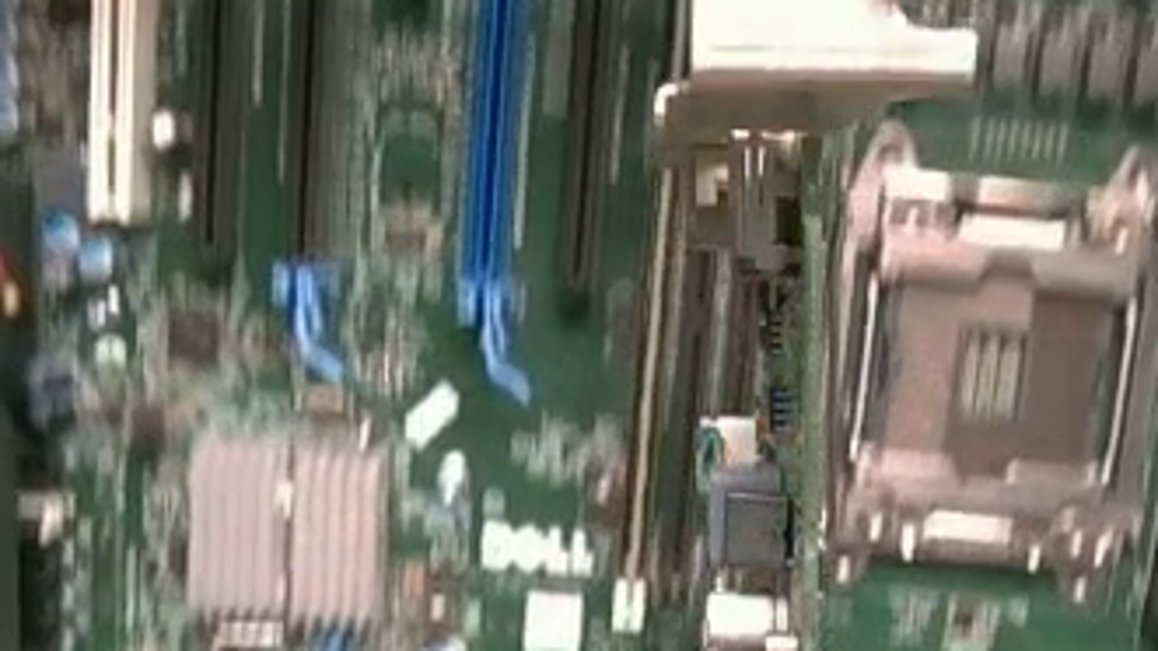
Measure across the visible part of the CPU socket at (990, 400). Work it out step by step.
Actual size ≈ 8.8 cm
Edge pixels: (974, 566), (1012, 180)
Size in pixels = √((1012 - 974)² + (566 - 180)²) = 388 px
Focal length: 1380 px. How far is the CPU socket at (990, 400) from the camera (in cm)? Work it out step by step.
Depth = focal length × actual size / size in pixels = 1380 × 8.8 / 388 = 31.3 cm
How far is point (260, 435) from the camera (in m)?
0.318
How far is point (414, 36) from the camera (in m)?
0.304
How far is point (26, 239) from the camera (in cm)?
30.8
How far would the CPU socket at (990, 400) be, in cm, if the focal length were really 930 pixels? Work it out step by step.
Depth = focal length × actual size / size in pixels = 930 × 8.8 / 388 = 21.1 cm
